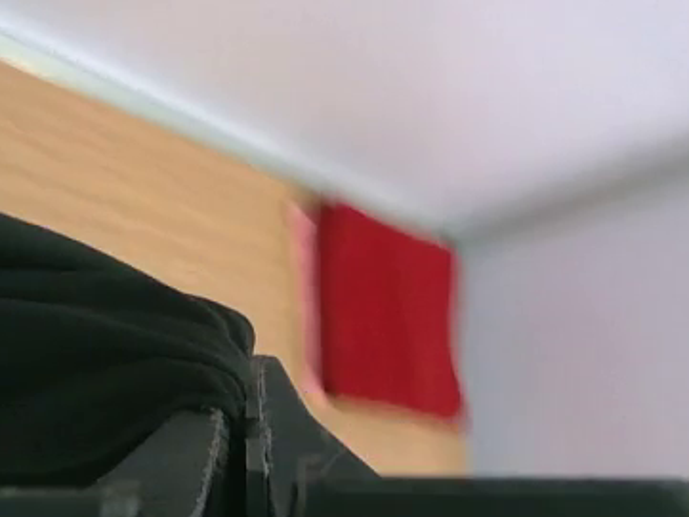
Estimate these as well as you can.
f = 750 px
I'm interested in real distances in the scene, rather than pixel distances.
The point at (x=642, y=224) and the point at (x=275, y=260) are 18.0 in apart.
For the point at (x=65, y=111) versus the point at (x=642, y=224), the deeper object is the point at (x=642, y=224).
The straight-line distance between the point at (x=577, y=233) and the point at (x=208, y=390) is 35.8 in.
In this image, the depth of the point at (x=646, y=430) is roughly 33.9 in.
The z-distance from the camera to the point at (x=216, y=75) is 25.9 in.
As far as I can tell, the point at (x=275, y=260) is 29.7 in from the camera.
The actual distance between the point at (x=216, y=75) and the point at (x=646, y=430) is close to 23.8 in.
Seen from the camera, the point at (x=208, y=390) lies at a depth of 4.7 in.
